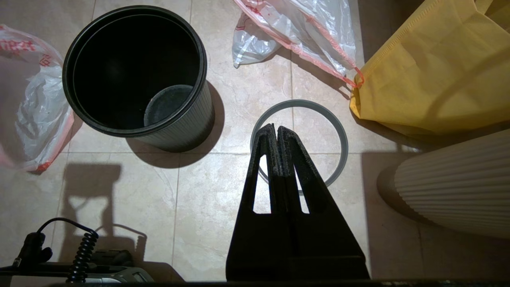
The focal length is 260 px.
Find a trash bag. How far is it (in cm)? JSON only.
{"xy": [307, 24], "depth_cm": 59.7}
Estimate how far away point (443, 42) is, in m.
0.412
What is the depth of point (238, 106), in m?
0.698
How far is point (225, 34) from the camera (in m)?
0.763
